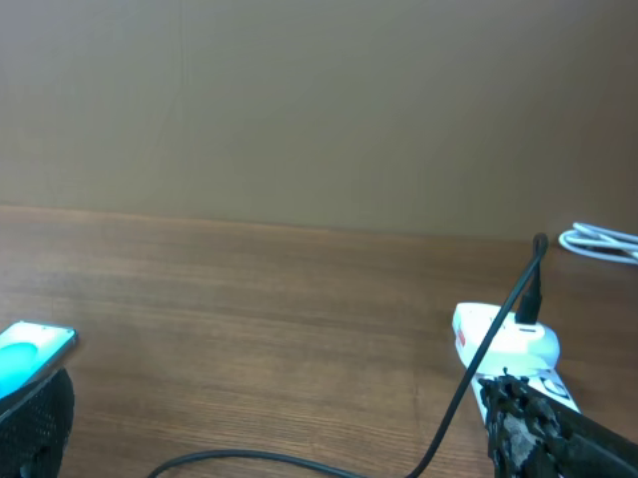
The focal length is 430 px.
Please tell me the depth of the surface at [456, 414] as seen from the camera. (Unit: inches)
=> 13.4
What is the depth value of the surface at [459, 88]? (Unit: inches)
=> 22.1
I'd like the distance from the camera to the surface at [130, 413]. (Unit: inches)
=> 12.2
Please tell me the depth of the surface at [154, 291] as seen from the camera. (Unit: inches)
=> 18.2
